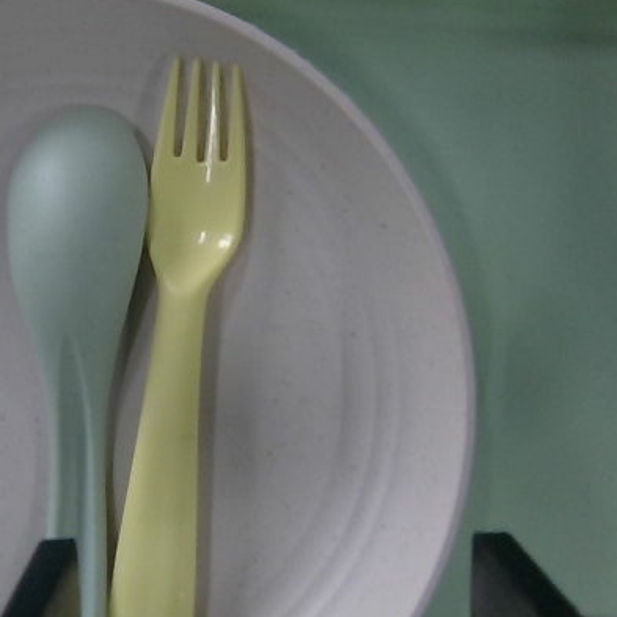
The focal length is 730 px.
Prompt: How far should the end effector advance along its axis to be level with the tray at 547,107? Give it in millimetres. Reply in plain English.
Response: Ignoring sideways offset, the tray at 547,107 is ahead of the fingertips along the gripper's pointing direction by 52 mm.

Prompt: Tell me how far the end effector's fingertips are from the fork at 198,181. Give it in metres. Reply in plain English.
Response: From the fingertips, the distance to the fork at 198,181 comes to 0.10 m.

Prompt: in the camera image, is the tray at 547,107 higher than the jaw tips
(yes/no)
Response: Yes.

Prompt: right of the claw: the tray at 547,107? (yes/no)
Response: yes

